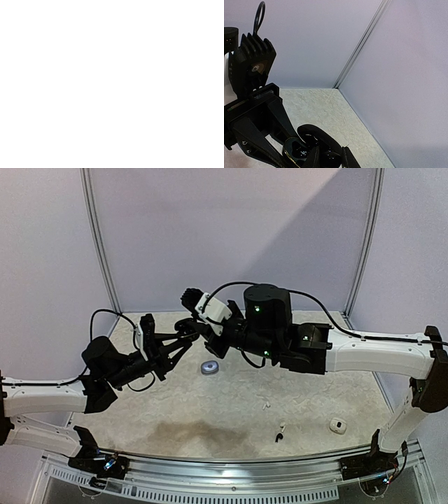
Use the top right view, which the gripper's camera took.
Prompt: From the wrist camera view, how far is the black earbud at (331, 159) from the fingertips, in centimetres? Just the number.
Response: 0.8

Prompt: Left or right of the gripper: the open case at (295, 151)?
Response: left

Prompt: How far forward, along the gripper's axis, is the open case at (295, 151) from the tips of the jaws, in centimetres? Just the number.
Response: 0.8

